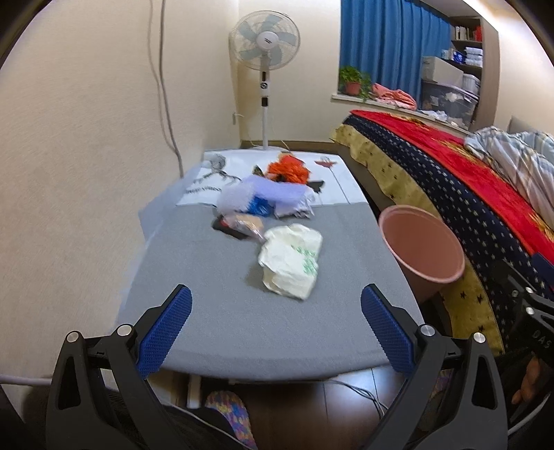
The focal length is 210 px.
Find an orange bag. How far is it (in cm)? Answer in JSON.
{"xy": [289, 167], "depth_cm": 56.0}
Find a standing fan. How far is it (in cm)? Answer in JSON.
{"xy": [264, 45], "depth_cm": 92.0}
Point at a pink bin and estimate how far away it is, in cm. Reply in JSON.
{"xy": [420, 249], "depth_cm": 51.9}
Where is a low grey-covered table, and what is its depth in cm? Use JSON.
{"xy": [214, 304], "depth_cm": 28.5}
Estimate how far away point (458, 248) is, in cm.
39.2
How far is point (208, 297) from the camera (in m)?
0.293
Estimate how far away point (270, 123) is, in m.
1.575
